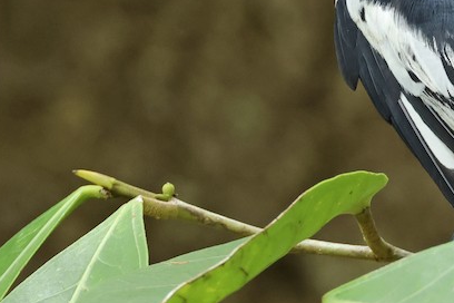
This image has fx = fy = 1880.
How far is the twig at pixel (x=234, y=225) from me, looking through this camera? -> 35.8 centimetres
